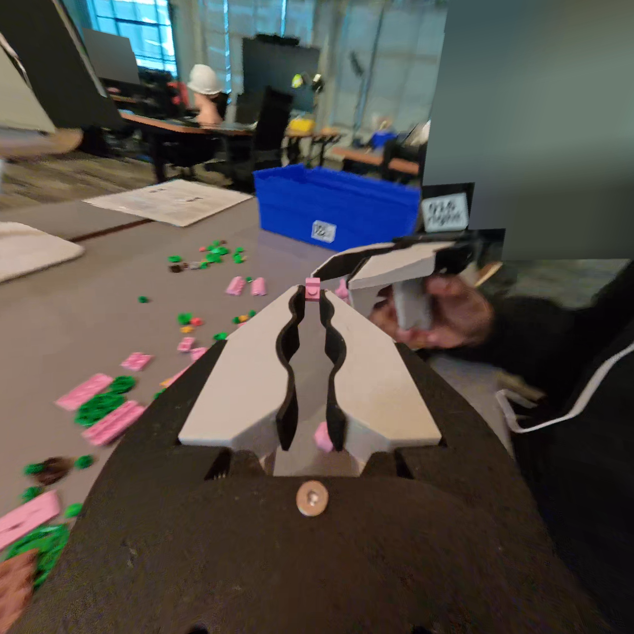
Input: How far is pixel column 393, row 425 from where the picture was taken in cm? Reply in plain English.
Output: Relative to the camera, pixel column 393, row 425 sits at a depth of 6.8 centimeters.
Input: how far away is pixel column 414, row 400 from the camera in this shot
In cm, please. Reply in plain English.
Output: From the lens, pixel column 414, row 400 is about 7.4 centimeters away.
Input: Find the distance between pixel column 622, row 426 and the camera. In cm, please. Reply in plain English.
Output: Pixel column 622, row 426 lies at roughly 16.9 centimeters from the camera.
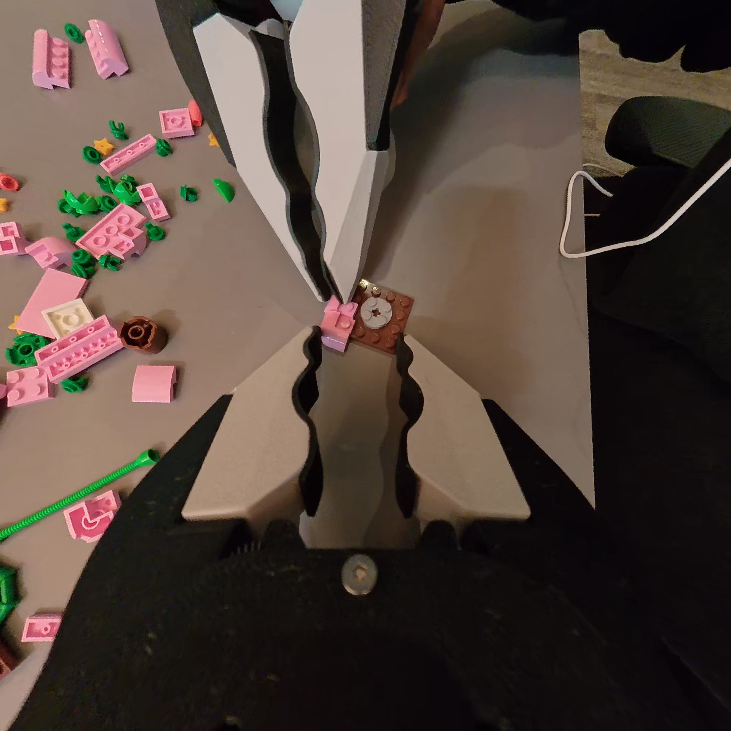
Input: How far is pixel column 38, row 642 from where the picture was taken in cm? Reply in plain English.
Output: Relative to the camera, pixel column 38, row 642 sits at a depth of 11.7 centimeters.
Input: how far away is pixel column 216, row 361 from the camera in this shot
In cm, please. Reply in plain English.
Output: From the lens, pixel column 216, row 361 is about 14.9 centimeters away.
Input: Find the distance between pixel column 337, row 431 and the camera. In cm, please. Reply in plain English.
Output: Pixel column 337, row 431 lies at roughly 14.6 centimeters from the camera.
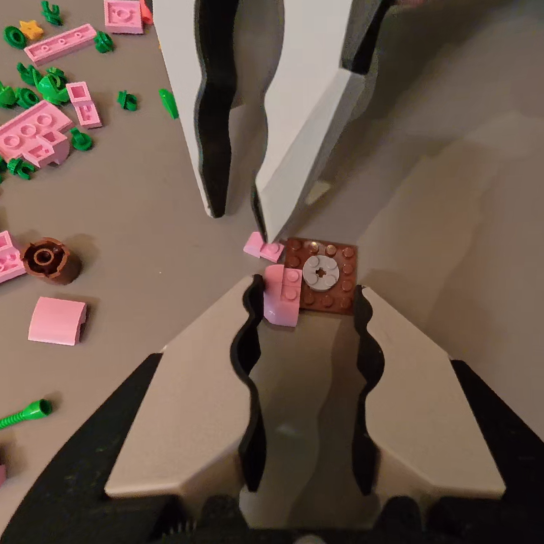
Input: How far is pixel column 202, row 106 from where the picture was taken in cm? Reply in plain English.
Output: Relative to the camera, pixel column 202, row 106 sits at a depth of 12.9 centimeters.
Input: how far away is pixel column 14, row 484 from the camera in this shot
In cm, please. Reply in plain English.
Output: From the lens, pixel column 14, row 484 is about 12.6 centimeters away.
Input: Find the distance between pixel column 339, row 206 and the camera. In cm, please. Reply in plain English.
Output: Pixel column 339, row 206 lies at roughly 17.2 centimeters from the camera.
